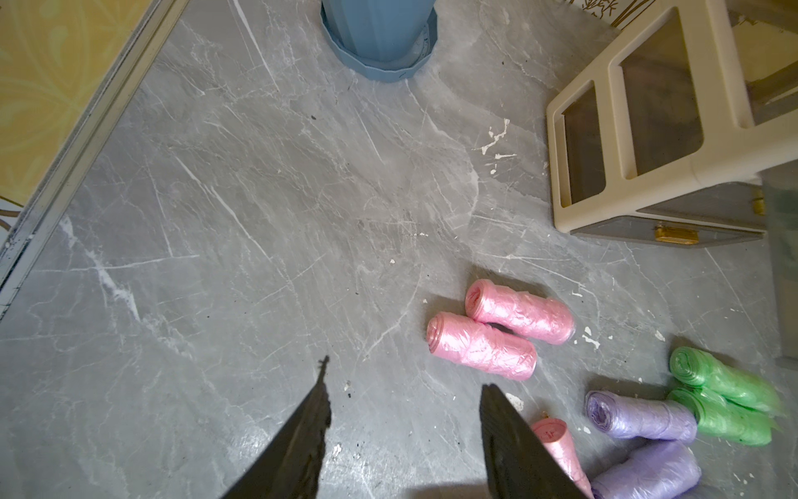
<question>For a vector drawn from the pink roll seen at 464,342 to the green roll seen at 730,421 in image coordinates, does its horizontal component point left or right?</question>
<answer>right</answer>
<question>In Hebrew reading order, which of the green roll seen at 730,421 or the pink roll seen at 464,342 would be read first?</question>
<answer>the green roll</answer>
